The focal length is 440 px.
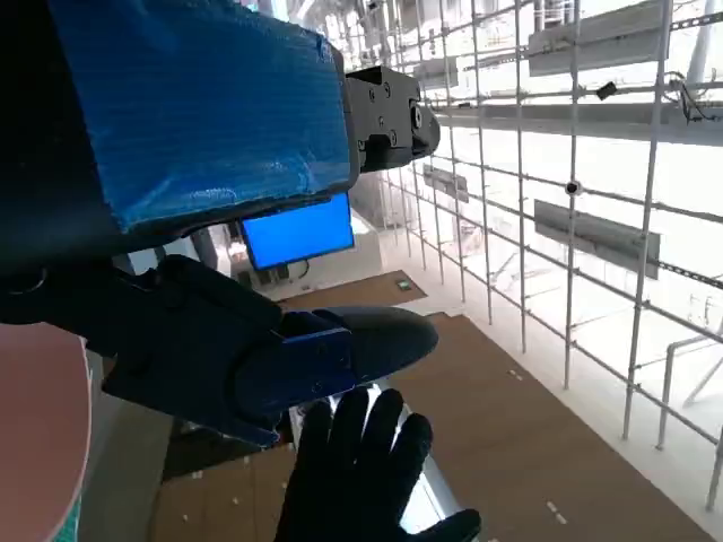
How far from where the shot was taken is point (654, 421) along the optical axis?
268.0 centimetres

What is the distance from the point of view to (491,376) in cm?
310.1

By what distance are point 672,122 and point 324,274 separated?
10.919 ft

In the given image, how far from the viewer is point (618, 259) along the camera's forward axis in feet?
9.561

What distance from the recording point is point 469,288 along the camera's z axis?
4.519m

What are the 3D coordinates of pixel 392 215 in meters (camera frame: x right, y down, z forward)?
(0.397, -0.722, 5.450)

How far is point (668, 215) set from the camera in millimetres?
2520

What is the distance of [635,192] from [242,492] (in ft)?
9.409

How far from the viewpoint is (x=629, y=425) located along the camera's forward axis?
8.834 feet

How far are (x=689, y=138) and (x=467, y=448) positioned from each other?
6.619 feet

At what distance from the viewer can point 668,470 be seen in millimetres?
2381

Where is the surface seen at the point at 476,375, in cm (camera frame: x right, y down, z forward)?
(81.9, 71.8, 312.7)

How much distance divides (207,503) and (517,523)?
5.119 feet

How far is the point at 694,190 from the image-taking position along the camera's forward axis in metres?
2.338

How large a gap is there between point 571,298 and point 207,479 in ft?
9.201

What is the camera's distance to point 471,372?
124.35 inches

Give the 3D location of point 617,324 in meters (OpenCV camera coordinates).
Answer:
(1.772, 0.350, 3.030)

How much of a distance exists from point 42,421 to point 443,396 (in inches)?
112.25
